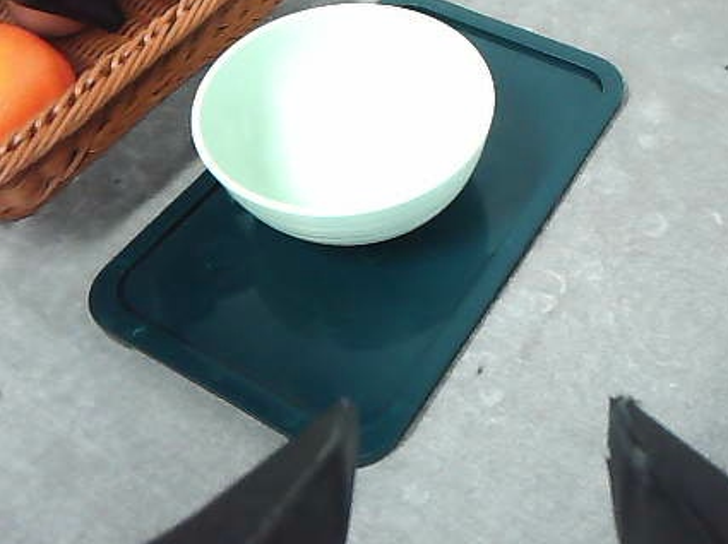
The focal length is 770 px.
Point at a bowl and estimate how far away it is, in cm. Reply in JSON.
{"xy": [340, 122], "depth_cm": 39.5}
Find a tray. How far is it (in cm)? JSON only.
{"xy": [276, 320], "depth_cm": 35.0}
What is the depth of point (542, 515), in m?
0.304
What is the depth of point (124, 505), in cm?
30.7
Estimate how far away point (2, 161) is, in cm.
32.8
